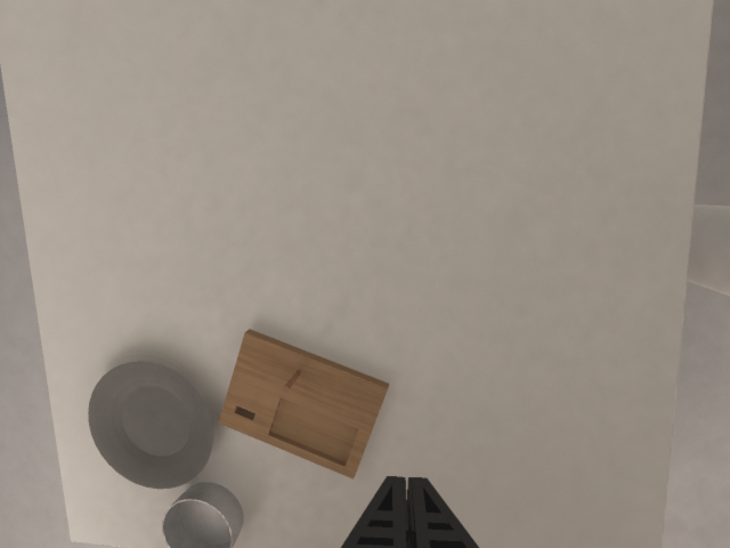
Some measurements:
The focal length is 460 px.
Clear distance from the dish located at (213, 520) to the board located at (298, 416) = 79 mm
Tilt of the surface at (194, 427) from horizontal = 23°
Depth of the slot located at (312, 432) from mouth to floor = 8 mm
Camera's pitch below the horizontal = 76°
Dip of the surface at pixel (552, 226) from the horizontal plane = 0°
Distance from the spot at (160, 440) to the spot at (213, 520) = 111 mm
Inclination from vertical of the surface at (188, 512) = 90°
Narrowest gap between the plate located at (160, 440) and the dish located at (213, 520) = 9 mm
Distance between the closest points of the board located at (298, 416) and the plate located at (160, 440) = 6 mm
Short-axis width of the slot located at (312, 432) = 46 mm
